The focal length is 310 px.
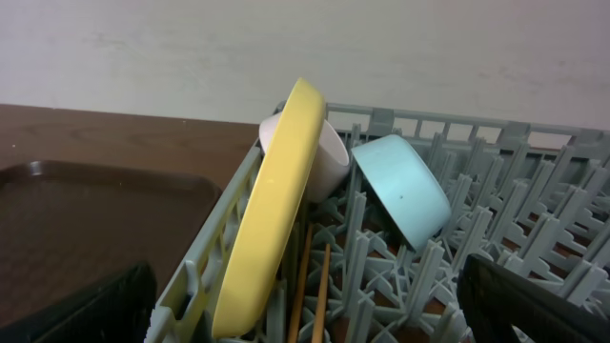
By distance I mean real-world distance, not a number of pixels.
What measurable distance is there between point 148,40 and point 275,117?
362 millimetres

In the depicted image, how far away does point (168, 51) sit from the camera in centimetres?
56.0

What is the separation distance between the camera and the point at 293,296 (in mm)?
259

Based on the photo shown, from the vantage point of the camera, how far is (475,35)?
512 millimetres

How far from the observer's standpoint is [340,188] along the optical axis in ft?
1.24

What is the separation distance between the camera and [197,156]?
1.642 ft

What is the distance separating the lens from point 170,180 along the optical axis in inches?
16.70

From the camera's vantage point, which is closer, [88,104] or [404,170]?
[404,170]

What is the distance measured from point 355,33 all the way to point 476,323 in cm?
51.5

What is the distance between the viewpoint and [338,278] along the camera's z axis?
294 mm

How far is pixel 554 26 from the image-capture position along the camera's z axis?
0.50 m

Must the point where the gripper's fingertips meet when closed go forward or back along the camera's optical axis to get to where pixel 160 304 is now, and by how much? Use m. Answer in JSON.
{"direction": "forward", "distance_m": 0.066}

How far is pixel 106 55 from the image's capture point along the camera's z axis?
0.57 m

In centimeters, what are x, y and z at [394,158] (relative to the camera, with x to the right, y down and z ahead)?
(8.3, -1.0, 27.8)

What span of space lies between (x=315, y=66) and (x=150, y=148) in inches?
12.50

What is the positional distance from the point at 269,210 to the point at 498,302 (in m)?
0.09

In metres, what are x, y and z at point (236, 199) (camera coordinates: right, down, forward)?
(-0.054, 0.025, 0.259)

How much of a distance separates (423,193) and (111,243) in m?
0.32

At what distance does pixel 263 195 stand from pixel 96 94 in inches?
24.95

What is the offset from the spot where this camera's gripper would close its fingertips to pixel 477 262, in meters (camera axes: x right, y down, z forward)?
(0.050, -0.009, -0.008)

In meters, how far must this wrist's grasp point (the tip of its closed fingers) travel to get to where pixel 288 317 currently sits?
0.18

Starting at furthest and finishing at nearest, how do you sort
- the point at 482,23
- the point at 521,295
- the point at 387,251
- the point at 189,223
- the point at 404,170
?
1. the point at 482,23
2. the point at 189,223
3. the point at 387,251
4. the point at 404,170
5. the point at 521,295

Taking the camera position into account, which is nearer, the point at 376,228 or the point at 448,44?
the point at 376,228

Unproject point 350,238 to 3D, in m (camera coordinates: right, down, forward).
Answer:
(0.046, 0.065, 0.293)

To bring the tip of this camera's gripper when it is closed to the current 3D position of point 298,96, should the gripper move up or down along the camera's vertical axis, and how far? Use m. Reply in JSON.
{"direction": "up", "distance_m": 0.078}

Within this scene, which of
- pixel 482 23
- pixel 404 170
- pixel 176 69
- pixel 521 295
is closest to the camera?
pixel 521 295

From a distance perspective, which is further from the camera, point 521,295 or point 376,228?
point 376,228
